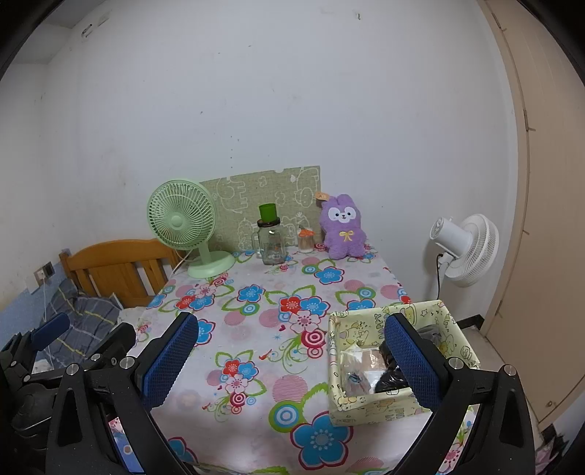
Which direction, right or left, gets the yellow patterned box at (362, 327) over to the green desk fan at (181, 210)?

left

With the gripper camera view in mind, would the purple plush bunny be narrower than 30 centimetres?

Yes

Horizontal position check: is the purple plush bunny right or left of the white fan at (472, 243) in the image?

left

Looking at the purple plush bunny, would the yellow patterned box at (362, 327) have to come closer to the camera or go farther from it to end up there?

farther

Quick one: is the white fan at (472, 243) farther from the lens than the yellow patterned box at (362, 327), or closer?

farther

